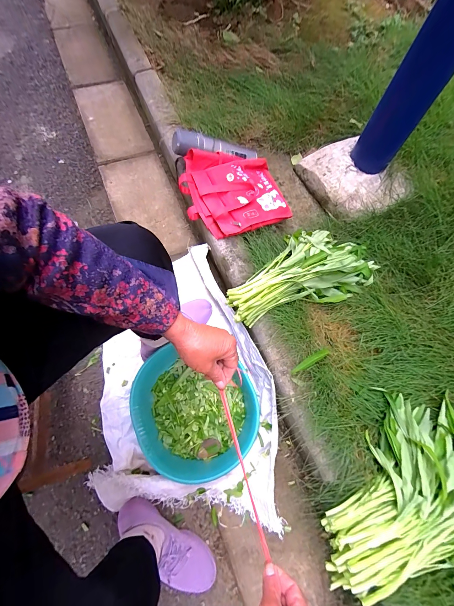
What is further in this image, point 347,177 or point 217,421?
point 347,177

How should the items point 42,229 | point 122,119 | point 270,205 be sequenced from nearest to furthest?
1. point 42,229
2. point 270,205
3. point 122,119

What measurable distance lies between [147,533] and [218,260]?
65.3 centimetres

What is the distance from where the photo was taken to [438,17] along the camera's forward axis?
548mm

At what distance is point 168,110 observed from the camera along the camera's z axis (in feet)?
3.055

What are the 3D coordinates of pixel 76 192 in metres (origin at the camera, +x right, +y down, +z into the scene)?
(-0.575, -0.424, 0.993)

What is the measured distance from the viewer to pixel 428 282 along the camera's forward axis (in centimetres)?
72.8

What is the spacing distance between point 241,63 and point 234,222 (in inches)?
35.40

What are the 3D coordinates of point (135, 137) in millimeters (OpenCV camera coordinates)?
(-401, -724, 1132)

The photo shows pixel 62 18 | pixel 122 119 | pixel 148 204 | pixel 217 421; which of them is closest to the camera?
pixel 217 421

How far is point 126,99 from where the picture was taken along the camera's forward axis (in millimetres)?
1191

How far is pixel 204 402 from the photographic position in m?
0.690

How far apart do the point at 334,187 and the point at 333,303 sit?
1.355 feet

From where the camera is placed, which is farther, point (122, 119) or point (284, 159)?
point (122, 119)

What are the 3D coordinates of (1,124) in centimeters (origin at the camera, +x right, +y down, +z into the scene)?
(-98.2, -77.5, 112.7)

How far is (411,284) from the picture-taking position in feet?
2.397

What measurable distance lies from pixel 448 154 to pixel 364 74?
1.575 feet

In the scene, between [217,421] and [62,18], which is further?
[62,18]

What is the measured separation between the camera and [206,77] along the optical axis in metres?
1.091

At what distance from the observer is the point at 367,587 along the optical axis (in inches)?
17.92

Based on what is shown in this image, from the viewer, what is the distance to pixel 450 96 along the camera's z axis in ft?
3.269

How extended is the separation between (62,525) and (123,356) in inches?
15.79

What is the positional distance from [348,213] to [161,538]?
3.199ft
